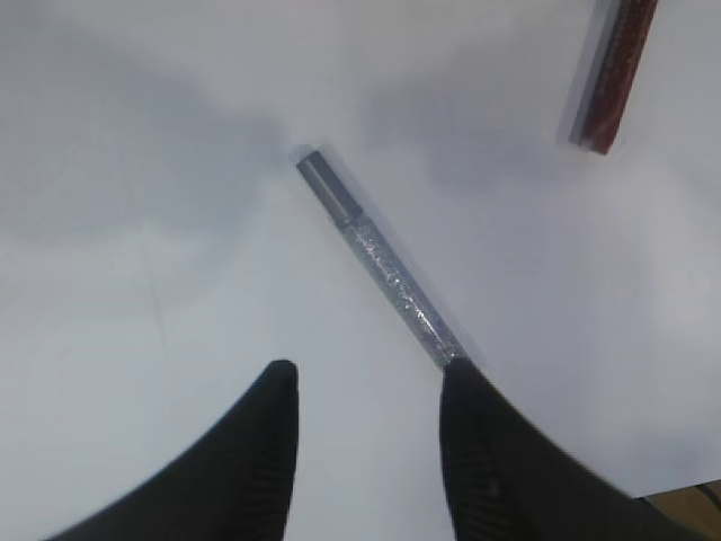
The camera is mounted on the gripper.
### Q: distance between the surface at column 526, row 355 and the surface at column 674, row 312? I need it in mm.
80 mm

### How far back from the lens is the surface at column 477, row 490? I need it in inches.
3.6 in

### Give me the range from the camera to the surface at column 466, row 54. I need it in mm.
242 mm

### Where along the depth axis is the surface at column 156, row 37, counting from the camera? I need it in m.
0.220 m

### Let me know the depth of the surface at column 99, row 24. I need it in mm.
215 mm

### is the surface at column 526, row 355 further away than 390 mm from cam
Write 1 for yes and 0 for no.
0

